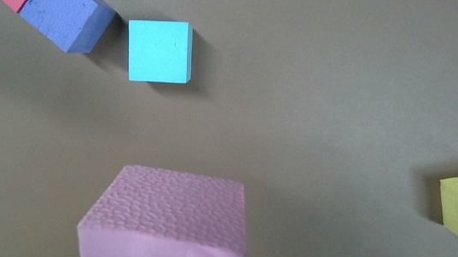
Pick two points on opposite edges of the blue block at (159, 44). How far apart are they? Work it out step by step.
Real span ≈ 5.9 cm
Opposite edges: (158, 82), (161, 21)
Span in pixels = √((161 - 158)² + (82 - 21)²) = 61 px
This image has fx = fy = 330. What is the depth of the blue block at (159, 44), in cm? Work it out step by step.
Depth = focal length · real span / span in pixels = 330 · 5.9 / 61 = 31.9 cm
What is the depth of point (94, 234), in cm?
11.2
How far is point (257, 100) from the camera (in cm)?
39.3
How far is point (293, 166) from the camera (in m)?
0.410
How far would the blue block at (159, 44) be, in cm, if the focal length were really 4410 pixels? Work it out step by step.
Depth = focal length · real span / span in pixels = 4410 · 5.9 / 61 = 426.5 cm
